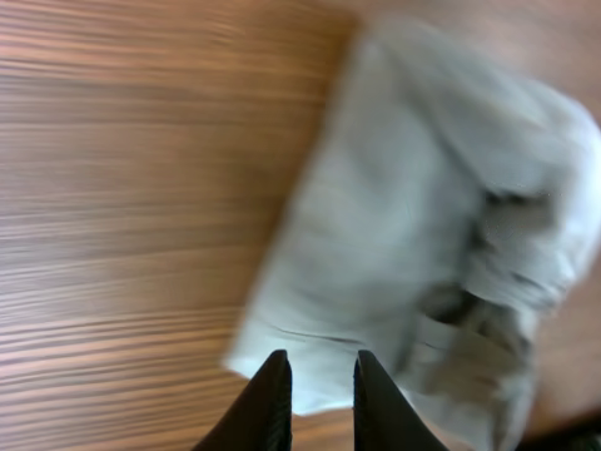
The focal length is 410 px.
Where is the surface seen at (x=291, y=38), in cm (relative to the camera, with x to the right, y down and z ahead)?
(-0.4, -8.7, 19.0)

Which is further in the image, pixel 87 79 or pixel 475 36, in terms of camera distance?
pixel 475 36

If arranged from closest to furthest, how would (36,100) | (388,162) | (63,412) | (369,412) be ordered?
(369,412) → (36,100) → (388,162) → (63,412)

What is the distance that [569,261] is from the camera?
8.11 inches

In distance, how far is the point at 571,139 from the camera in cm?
18.6

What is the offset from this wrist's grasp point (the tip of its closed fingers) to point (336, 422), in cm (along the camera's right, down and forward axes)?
(2.3, 11.9, 21.8)

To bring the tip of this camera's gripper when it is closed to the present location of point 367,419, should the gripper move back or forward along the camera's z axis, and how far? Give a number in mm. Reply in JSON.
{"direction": "back", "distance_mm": 27}

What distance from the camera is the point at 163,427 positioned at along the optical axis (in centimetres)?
26.0

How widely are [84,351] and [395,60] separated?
8.62 inches

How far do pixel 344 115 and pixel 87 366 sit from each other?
191 millimetres

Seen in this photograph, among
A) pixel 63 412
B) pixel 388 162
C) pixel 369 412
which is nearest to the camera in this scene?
pixel 369 412

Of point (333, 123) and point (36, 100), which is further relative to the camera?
point (333, 123)

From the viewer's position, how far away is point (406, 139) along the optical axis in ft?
0.663

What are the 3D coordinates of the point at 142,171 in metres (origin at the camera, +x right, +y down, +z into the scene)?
(-0.073, -0.025, 0.193)

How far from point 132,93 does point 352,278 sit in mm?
136

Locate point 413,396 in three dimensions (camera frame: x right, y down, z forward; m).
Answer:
(0.065, 0.098, 0.228)

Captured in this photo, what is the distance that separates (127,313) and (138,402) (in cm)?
6.4

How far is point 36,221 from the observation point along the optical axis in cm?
18.8

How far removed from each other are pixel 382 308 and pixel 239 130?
4.69 inches

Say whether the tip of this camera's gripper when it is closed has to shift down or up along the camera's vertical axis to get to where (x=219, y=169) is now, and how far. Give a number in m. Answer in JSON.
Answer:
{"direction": "up", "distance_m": 0.062}

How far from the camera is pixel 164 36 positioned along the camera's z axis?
0.174m

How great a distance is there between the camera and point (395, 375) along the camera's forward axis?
22.9 cm

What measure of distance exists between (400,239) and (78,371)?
18.6 centimetres

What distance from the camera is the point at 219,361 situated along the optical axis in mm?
253

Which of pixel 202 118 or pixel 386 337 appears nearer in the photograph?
pixel 202 118

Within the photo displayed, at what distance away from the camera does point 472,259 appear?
218mm

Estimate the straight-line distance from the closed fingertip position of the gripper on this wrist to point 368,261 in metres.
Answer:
0.123
